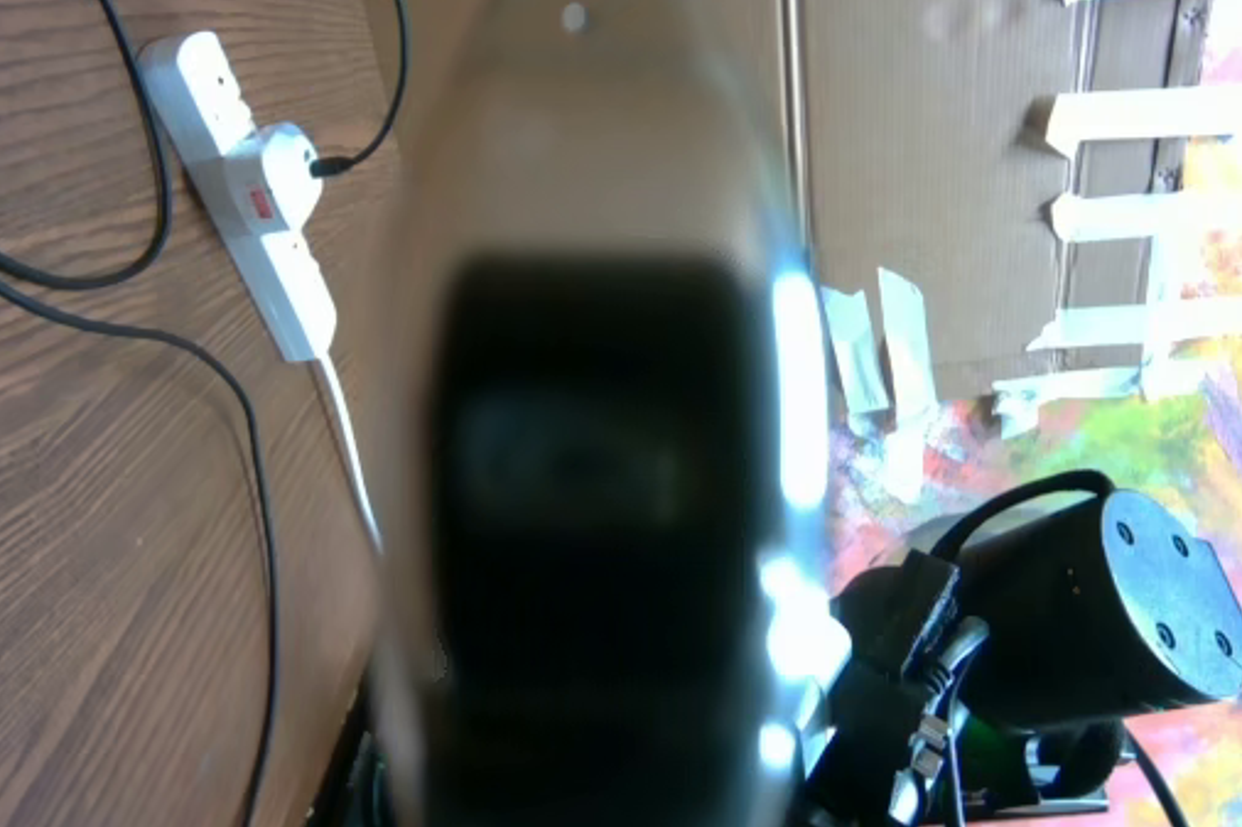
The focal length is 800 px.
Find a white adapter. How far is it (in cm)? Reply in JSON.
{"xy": [249, 165], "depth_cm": 43.9}
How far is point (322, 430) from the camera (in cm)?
58.0
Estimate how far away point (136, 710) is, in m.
0.349
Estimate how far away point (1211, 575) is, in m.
0.228
